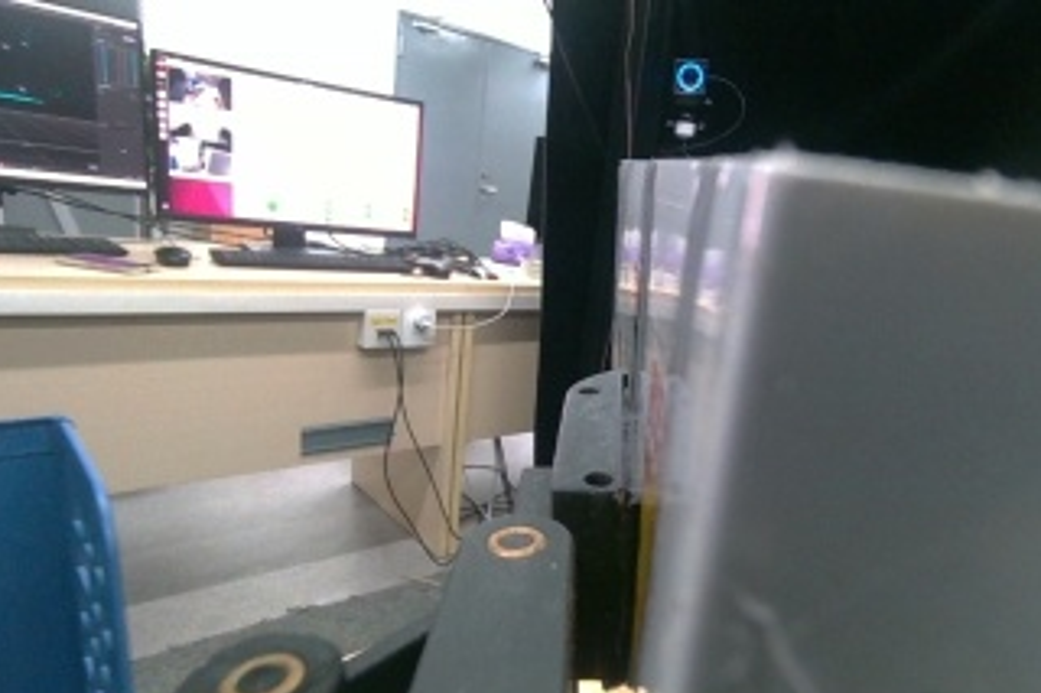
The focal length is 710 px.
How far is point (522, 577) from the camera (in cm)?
7.2
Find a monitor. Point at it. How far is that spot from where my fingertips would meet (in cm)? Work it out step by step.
Where the fingertips would meet: at (680, 437), depth ≈ 11.4 cm
Monitor: at (291, 154), depth ≈ 171.3 cm
Ahead = object depth - fingertip depth = 171.3 - 11.4 = 159.9 cm
Right of the fingertips ≈ -81.3 cm
Down from the fingertips ≈ -58.3 cm
Straight-line distance = √(ahead² + right² + down²) = √(159.9² + (-81.3)² + (-58.3)²) = 188.6 cm
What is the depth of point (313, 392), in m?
1.536
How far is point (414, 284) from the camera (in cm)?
165.7
